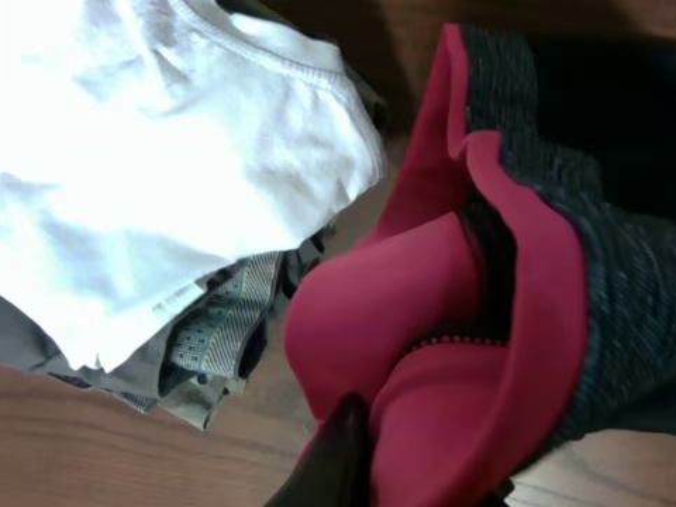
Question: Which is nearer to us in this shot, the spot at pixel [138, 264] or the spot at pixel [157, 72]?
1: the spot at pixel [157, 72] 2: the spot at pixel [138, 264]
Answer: 1: the spot at pixel [157, 72]

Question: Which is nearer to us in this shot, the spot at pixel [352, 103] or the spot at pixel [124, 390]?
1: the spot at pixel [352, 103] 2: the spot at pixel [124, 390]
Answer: 1: the spot at pixel [352, 103]

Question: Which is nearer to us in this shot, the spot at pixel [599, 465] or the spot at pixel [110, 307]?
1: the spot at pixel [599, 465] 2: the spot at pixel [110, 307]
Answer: 2: the spot at pixel [110, 307]

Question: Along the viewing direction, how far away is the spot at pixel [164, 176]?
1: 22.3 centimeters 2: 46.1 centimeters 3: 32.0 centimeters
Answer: 1: 22.3 centimeters

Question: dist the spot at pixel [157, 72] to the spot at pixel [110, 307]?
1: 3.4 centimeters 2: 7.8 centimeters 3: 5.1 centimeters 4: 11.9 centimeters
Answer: 4: 11.9 centimeters

